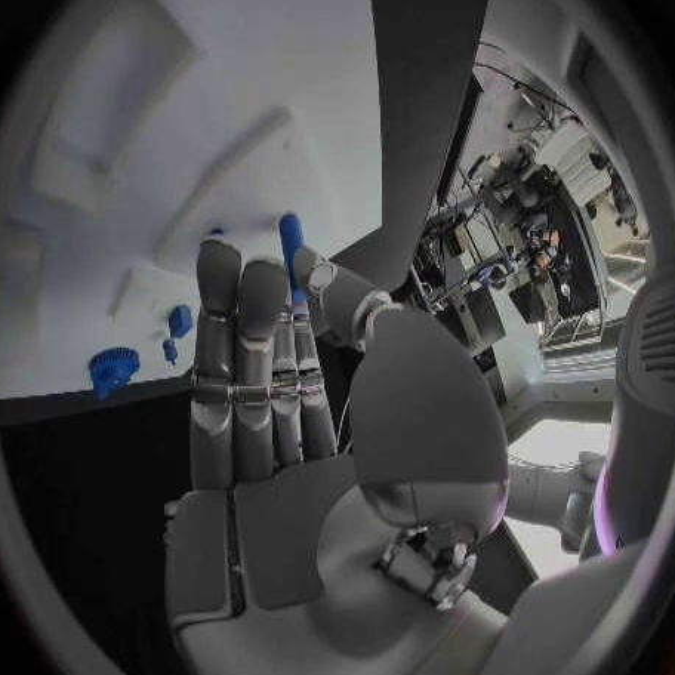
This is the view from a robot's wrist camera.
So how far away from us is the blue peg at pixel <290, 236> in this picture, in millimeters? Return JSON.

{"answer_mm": 128}

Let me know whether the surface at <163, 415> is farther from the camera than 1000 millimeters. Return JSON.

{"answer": false}

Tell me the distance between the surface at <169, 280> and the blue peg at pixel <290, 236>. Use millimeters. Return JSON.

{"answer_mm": 102}

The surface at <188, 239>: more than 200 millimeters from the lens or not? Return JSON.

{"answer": false}

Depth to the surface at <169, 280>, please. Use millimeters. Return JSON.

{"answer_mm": 121}

